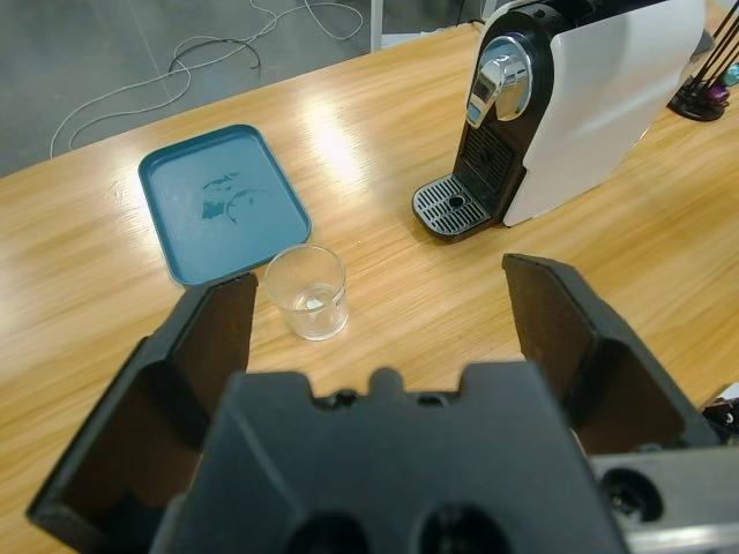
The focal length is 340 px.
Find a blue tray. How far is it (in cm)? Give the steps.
Pixel: (219, 202)
Edge pixels: (154, 226), (286, 180)
Apparent size = √((286 − 154)² + (226 − 180)²) = 140 px
Real size ≈ 17.3 cm
Distance = focal length × real size ÷ apparent size = 340 × 17.3 ÷ 140 = 42.0 cm
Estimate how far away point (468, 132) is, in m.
0.376
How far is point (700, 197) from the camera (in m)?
0.462
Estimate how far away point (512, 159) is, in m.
0.342
